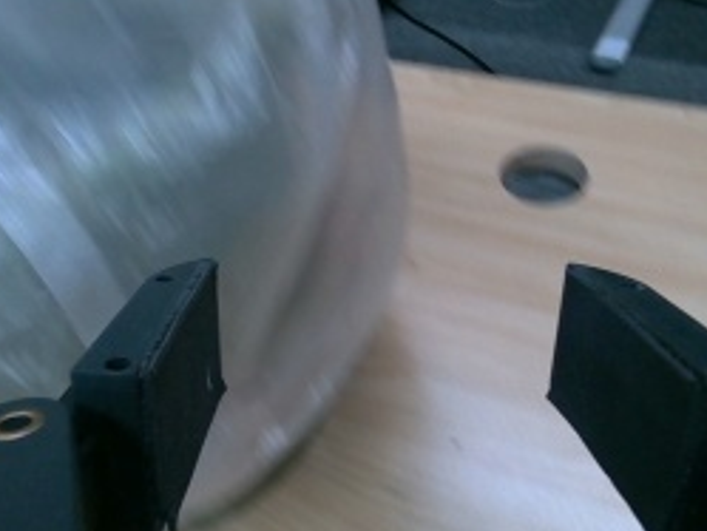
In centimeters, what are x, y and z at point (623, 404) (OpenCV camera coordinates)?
(3.6, 1.9, 8.4)

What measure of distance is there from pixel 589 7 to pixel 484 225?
1456 mm

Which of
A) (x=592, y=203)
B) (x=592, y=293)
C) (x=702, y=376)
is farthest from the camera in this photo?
(x=592, y=203)

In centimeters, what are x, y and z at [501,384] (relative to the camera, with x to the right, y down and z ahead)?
(6.8, 5.5, 28.6)

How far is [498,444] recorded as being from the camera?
10.63 inches

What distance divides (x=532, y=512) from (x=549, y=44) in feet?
4.725

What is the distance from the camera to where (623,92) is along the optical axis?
1340mm

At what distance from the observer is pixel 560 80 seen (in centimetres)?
138.9

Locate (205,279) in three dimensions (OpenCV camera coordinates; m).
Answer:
(-0.023, 0.002, 0.094)

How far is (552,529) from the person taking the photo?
246 mm

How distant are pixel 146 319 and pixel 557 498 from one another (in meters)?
0.222

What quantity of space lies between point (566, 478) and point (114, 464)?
0.230 m

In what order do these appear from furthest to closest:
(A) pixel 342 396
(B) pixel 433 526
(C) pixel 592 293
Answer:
(A) pixel 342 396
(B) pixel 433 526
(C) pixel 592 293

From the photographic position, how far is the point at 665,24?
4.816ft

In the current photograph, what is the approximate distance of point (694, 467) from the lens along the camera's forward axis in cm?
7.1

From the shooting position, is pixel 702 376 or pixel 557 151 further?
pixel 557 151

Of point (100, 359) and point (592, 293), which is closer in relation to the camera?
point (100, 359)

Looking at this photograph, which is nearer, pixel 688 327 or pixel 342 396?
pixel 688 327

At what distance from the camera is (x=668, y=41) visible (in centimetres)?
142.7

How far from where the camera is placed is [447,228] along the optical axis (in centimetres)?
34.9

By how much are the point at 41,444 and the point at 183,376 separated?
0.022m

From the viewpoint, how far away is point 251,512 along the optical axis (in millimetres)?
266

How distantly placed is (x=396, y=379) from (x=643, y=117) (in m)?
0.231
